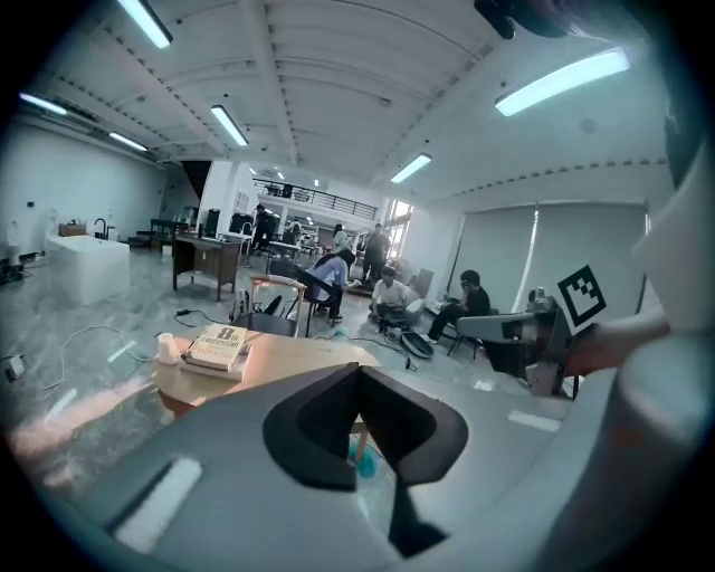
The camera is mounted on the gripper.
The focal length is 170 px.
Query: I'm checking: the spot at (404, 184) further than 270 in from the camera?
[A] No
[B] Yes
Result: [A] No
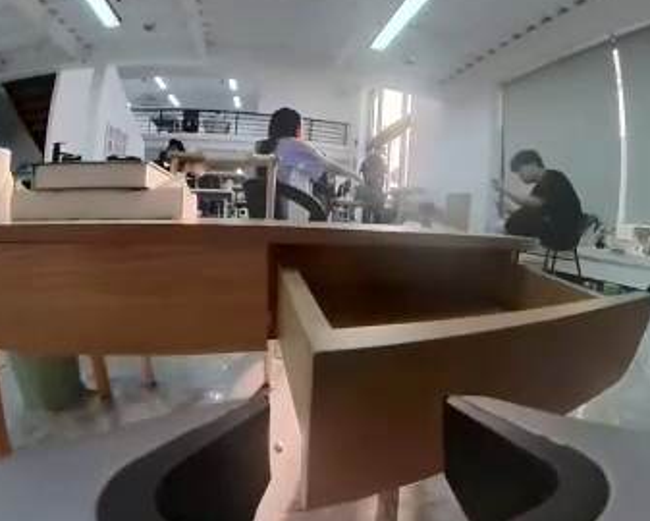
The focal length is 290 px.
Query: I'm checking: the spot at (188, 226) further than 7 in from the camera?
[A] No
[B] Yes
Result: [B] Yes
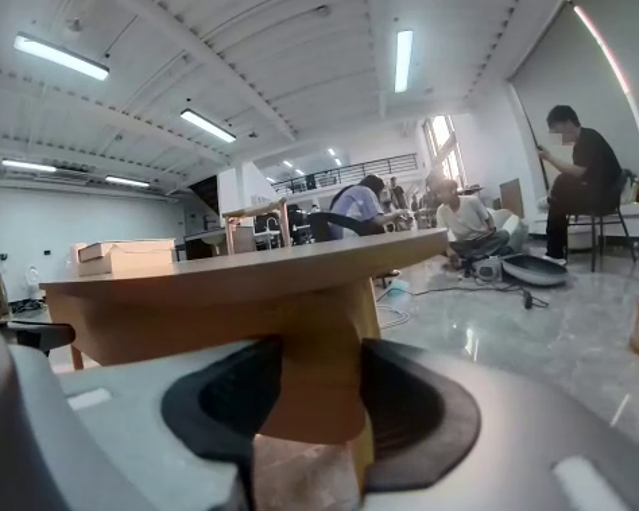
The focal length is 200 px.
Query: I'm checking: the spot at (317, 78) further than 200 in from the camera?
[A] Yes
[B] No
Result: [B] No
